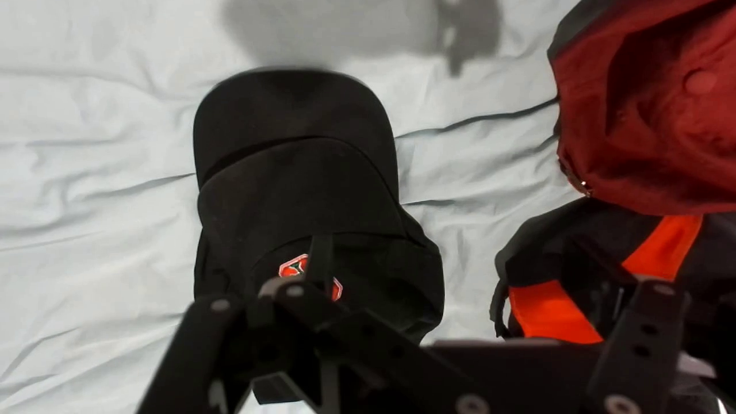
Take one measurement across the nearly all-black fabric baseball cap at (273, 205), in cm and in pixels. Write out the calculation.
True size ~ 16.6 cm
Endpoints: (198, 206), (399, 205)
Apparent size = sqrt((399 - 198)**2 + (206 - 205)**2) = 201 px
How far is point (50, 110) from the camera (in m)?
0.328
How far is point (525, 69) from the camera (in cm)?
31.4
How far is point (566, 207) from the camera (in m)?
0.362
